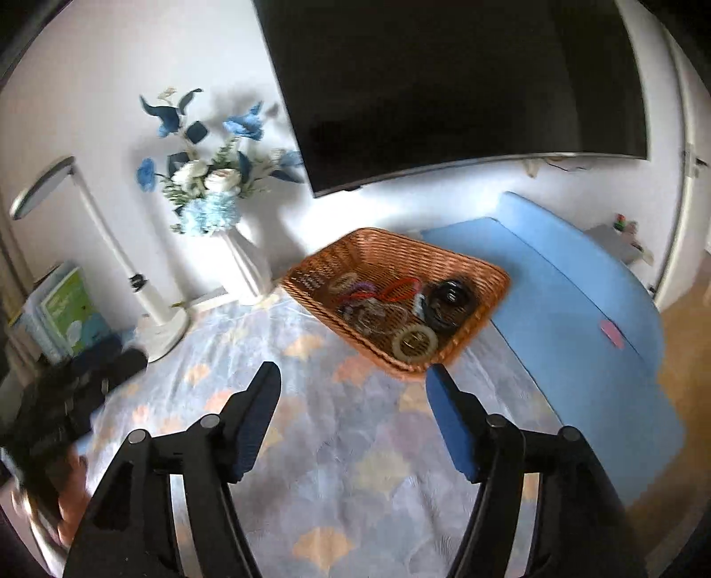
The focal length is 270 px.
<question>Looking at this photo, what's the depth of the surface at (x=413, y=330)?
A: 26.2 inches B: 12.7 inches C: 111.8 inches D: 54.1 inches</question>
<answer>B</answer>
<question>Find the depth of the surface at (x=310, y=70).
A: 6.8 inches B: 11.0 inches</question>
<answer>B</answer>
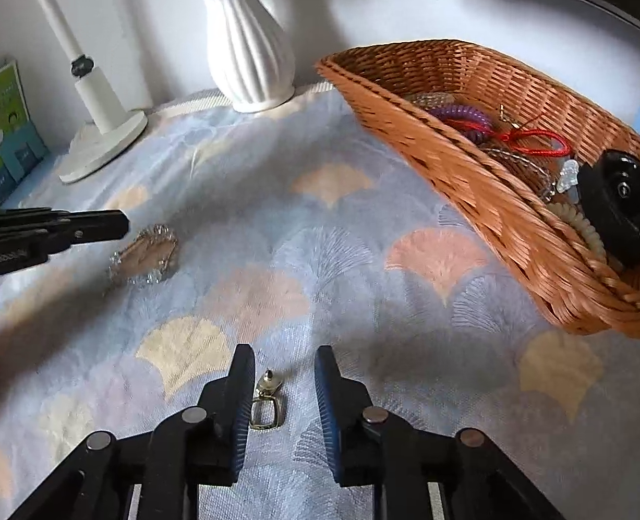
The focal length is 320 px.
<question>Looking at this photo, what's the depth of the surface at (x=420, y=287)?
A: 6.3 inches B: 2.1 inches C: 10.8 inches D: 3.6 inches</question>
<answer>A</answer>
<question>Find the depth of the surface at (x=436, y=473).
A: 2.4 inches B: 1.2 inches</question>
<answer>A</answer>
